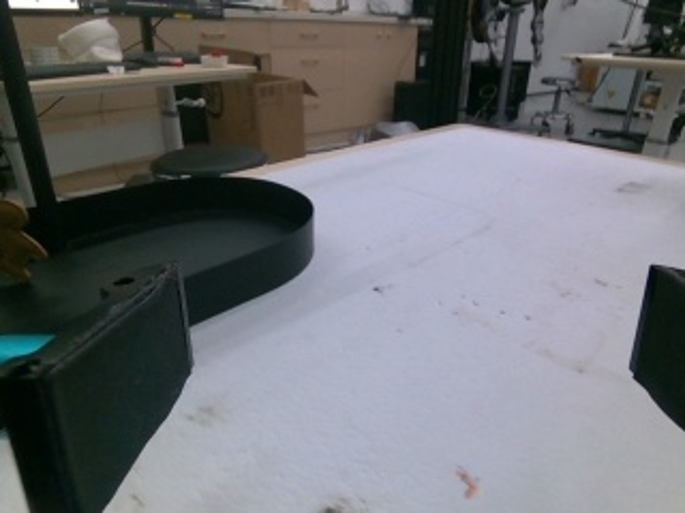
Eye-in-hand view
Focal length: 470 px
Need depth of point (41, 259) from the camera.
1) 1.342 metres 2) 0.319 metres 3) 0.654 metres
2)
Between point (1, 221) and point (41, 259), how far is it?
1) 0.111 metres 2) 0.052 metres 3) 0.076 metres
2)
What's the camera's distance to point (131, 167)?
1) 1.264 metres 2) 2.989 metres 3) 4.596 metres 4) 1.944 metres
4)
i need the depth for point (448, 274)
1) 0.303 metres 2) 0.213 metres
1)
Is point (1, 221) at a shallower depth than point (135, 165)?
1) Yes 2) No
1)
